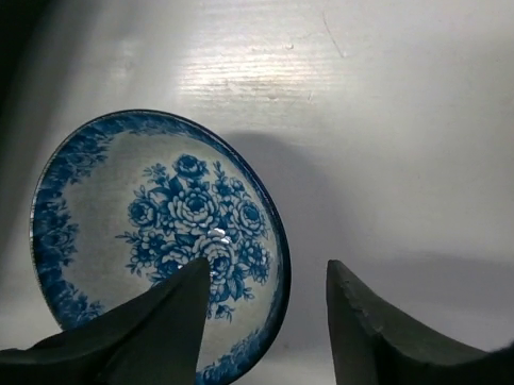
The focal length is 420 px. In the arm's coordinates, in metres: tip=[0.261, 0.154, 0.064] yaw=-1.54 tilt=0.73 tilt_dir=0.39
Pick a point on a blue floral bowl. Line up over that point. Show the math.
Blue floral bowl: pixel (143, 193)
Where the gripper would land: (309, 232)
Gap right in the image ≈ -0.081 m
Gap up in the image ≈ 0.019 m
Image right, in the arm's axes = (cos(yaw), sin(yaw)) = (cos(-1.54), sin(-1.54)) = (0.031, -1.000)
Image up, in the arm's axes = (-sin(yaw), cos(yaw)) = (1.000, 0.031)
Move = gap right * image right + gap up * image up = -0.081 * (0.031, -1.000) + 0.019 * (1.000, 0.031) = (0.016, 0.082) m
New position = tip + move = (0.261, 0.154) + (0.016, 0.082) = (0.277, 0.236) m
Distance to move = sqrt(0.016^2 + 0.082^2) = 0.084 m
Lined up before moving (within 0.02 m)? 0.084 >= 0.02, so no
